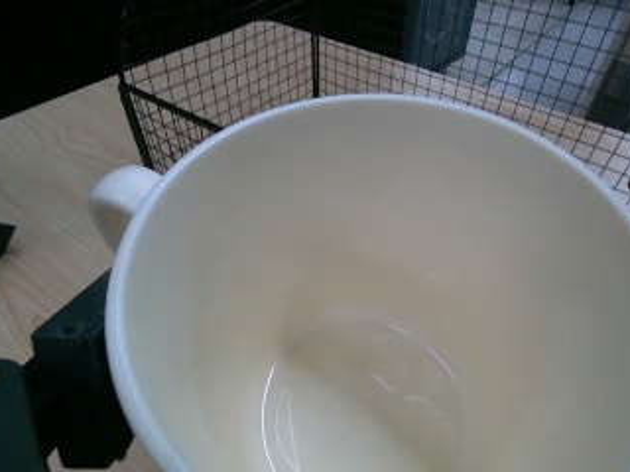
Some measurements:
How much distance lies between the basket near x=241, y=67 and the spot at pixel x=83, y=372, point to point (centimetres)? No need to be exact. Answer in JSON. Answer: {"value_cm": 52}
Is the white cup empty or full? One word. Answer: Empty
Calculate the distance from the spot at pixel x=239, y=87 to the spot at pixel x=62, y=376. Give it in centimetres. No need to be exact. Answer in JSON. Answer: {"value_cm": 47}
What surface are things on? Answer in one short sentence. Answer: They are on a light wooden surface.
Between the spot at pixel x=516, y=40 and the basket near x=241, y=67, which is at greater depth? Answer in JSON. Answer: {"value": "spot at pixel x=516, y=40"}
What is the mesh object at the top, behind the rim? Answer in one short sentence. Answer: It is a black wire basket.
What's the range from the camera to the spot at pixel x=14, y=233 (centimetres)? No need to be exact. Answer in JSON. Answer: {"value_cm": 33}
